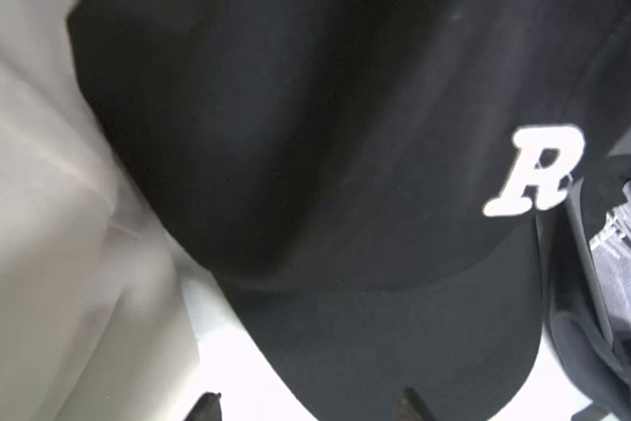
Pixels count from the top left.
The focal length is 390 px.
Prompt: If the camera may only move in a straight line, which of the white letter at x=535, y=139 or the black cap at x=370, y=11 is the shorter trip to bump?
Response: The black cap

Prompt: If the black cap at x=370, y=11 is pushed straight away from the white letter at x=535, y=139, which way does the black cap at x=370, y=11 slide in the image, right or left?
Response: Left

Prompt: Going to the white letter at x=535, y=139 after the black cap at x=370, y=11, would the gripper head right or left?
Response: Right

